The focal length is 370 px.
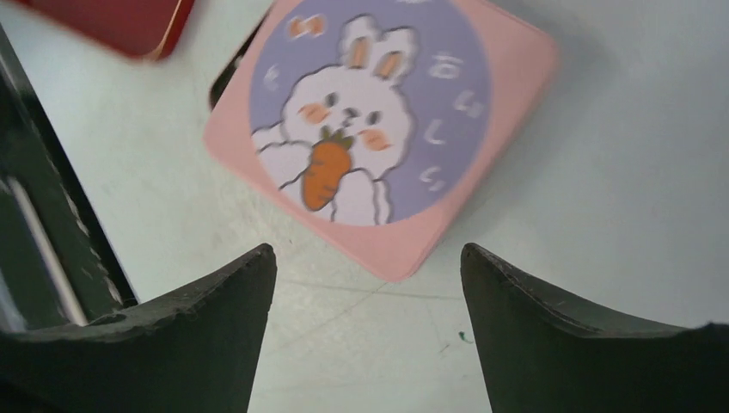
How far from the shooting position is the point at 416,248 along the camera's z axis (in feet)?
0.78

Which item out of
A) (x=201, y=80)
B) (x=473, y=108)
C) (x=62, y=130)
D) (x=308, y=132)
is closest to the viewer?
(x=473, y=108)

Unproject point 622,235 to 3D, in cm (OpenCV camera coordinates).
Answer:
(18.3, 2.0, 26.3)

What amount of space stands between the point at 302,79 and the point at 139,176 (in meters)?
0.21

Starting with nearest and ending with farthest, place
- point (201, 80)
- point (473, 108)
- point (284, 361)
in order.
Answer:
point (473, 108) < point (284, 361) < point (201, 80)

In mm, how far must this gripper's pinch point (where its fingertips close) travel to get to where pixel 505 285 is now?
62

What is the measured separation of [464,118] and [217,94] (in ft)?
0.59

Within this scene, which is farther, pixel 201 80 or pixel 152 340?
pixel 201 80

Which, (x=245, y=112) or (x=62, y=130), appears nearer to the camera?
(x=245, y=112)

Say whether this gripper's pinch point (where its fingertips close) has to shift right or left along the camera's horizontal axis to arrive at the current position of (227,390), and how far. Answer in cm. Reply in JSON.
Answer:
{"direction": "left", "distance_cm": 3.7}

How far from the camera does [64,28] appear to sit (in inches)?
14.44

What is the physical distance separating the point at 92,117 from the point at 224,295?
1.268 ft

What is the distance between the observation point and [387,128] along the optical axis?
24.0cm

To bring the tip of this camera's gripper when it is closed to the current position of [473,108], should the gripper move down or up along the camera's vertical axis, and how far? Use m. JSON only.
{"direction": "up", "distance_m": 0.078}

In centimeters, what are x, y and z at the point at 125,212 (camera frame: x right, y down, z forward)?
(-23.9, 0.6, 36.2)

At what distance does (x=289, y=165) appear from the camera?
0.25 meters

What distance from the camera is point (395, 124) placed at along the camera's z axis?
238 millimetres

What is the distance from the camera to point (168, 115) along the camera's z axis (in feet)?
1.16

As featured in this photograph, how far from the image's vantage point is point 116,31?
36.9 cm

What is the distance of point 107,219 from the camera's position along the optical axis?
0.37 metres

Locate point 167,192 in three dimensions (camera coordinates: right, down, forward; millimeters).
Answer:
(-191, -14, 351)

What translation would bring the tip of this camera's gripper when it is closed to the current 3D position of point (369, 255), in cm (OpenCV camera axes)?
(0.2, 1.4, 9.4)

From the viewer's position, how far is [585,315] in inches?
3.01

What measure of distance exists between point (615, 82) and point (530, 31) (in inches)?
3.93

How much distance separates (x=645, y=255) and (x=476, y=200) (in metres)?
0.12

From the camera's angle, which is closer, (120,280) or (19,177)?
(120,280)

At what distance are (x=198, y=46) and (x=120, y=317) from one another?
339mm
